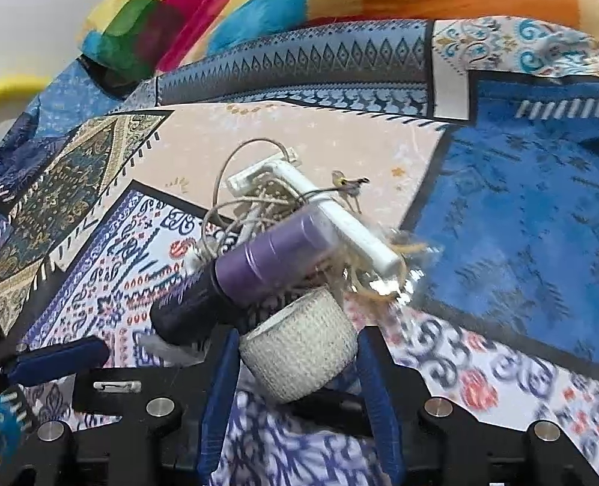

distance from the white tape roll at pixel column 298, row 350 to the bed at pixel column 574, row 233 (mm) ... 134
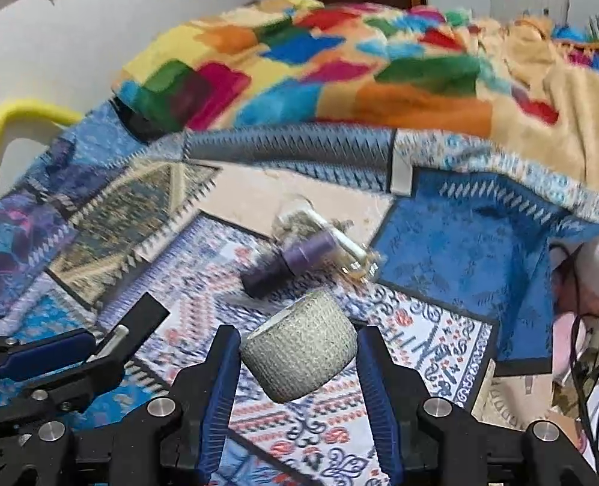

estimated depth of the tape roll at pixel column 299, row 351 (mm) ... 106
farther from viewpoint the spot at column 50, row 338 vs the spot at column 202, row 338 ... spot at column 202, row 338
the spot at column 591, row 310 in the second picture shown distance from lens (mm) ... 304
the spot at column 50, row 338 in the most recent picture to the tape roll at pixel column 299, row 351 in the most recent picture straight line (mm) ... 137
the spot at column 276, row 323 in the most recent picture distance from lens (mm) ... 113
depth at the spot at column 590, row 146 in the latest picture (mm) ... 368
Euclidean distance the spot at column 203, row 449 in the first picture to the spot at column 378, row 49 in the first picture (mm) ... 285
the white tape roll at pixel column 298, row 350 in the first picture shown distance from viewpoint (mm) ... 108
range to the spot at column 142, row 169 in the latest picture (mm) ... 510
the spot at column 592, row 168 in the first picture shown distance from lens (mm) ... 148
